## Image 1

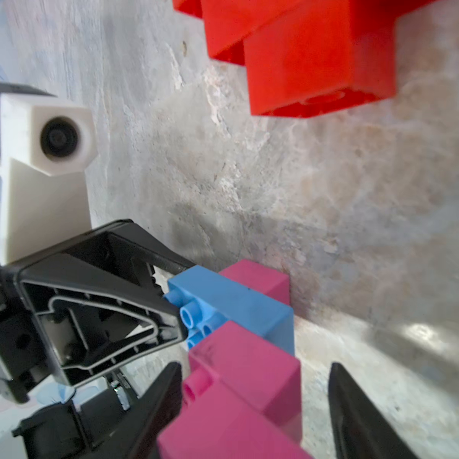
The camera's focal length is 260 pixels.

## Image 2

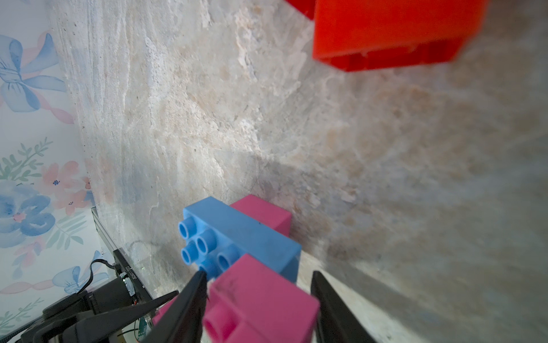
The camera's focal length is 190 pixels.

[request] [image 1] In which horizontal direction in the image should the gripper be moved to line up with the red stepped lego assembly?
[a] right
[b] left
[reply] [a]
